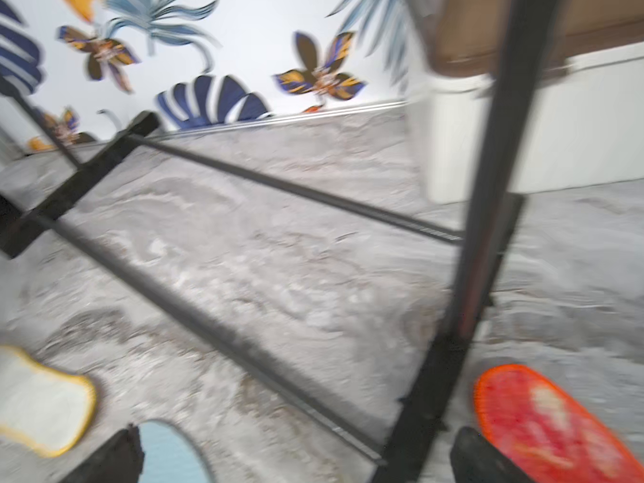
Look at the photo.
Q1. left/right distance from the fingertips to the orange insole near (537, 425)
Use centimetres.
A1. 15.7 centimetres right, approximately.

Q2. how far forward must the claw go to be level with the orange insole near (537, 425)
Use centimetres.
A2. 8.4 centimetres ahead.

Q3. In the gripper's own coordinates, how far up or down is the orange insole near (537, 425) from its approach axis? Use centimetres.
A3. Go 9.5 centimetres down.

